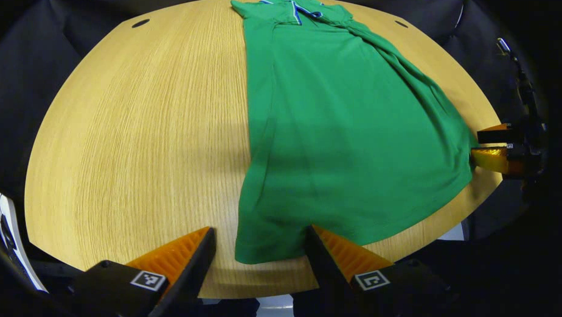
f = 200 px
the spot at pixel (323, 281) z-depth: 0.09 metres.
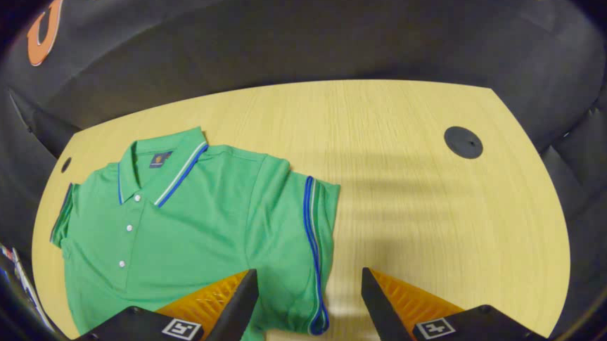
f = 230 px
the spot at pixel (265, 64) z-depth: 0.31 metres.
